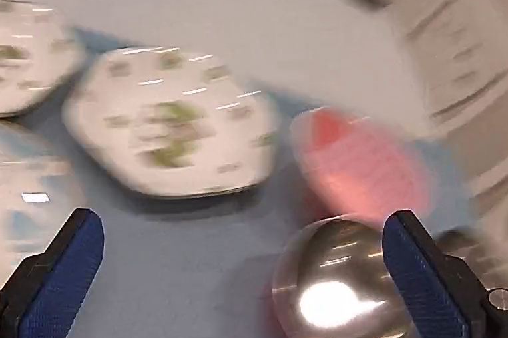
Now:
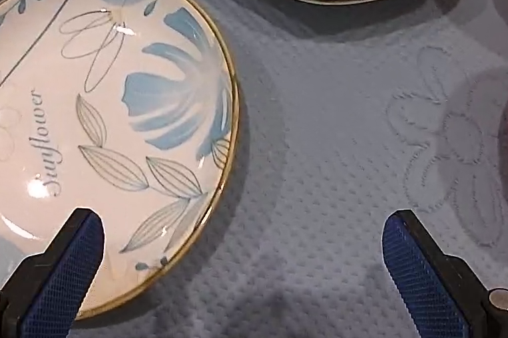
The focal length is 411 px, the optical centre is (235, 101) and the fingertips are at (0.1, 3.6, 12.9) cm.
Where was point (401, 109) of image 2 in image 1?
[193, 273]
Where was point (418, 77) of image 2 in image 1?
[211, 254]
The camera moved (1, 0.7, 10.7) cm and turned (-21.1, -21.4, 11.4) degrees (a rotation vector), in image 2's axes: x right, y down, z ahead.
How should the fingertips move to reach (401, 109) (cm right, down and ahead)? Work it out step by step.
Match in image 1: (193, 273)
Lens distortion: too large to triangulate
Depth ~ 20.4 cm
Right of the camera ~ 8.7 cm
Down from the camera ~ 0.4 cm
Offset = (right, down, depth) - fingertips = (8.7, 0.4, 20.4) - (0.1, 3.6, 12.9) = (8.6, -3.2, 7.5) cm
Between the fingers? no
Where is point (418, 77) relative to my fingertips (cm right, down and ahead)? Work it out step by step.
Match in image 1: (211, 254)
Lens distortion: too large to triangulate
Depth ~ 21.0 cm
Right of the camera ~ 10.1 cm
Down from the camera ~ -1.3 cm
Offset = (right, down, depth) - fingertips = (10.1, -1.3, 21.0) - (0.1, 3.6, 12.9) = (10.0, -4.9, 8.1) cm
Between the fingers? no
